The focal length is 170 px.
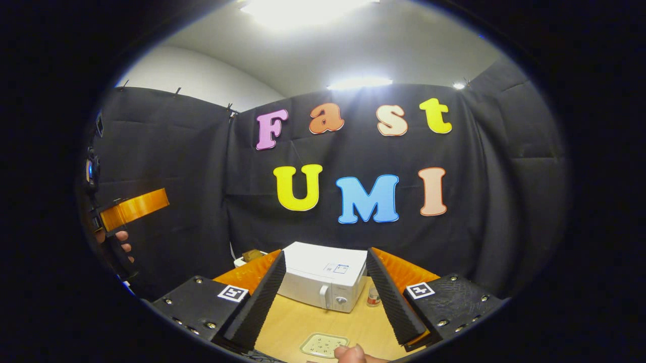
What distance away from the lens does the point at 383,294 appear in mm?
84

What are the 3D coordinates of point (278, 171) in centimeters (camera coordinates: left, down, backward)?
(29.1, -10.2, -99.0)

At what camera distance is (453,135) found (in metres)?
0.690

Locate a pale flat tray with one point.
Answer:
[323,345]

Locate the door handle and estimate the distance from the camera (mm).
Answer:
[323, 296], 432 mm

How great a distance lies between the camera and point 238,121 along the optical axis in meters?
1.087

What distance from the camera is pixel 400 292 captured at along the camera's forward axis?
2.66 inches

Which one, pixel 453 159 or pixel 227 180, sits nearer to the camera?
pixel 453 159

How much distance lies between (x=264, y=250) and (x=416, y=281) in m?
1.100

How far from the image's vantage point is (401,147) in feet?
2.599

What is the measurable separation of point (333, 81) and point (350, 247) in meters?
3.024

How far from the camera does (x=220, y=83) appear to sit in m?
1.595

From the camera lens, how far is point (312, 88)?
2651 mm

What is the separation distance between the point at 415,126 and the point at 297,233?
1.013 meters

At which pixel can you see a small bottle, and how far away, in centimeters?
(373, 296), 45.1 centimeters

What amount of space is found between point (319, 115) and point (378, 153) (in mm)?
472

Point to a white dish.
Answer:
[250, 256]

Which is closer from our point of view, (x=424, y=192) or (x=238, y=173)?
(x=424, y=192)

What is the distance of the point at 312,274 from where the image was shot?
0.501 m

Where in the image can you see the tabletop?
(303, 323)

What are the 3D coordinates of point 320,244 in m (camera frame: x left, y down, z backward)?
(0.023, 0.390, -0.881)

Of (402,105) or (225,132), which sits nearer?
(402,105)
